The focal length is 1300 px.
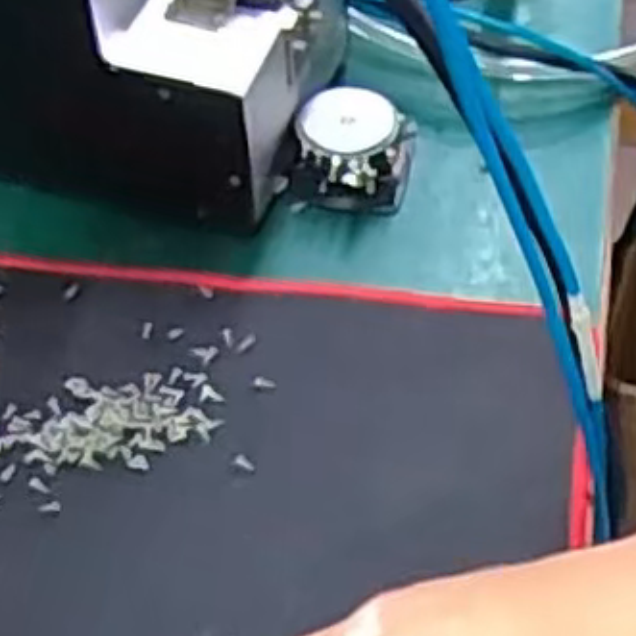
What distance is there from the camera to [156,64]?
0.49 meters

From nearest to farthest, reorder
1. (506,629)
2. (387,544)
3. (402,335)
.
(506,629) < (387,544) < (402,335)

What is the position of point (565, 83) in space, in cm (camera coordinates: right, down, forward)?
(11.3, -10.7, 58.1)

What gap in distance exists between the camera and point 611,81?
58.0 cm

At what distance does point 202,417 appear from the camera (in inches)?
18.84

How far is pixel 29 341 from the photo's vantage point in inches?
19.68

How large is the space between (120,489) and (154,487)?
0.039 feet

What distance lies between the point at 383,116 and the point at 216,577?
0.21 meters

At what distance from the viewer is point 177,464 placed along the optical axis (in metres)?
0.47

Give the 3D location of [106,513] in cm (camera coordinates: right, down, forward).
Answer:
(-7.2, 6.7, 45.6)

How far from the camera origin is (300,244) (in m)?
0.53

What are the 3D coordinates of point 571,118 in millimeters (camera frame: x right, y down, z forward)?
(115, -91, 580)

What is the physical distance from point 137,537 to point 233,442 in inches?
1.90

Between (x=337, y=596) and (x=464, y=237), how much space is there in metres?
0.17

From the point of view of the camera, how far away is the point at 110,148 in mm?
519

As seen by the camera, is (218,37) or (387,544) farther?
(218,37)

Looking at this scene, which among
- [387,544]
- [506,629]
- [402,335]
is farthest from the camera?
[402,335]

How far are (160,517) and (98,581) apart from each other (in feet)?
0.10

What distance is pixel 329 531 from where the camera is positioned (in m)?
0.45

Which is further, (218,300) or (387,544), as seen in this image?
(218,300)

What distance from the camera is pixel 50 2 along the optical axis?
18.51 inches
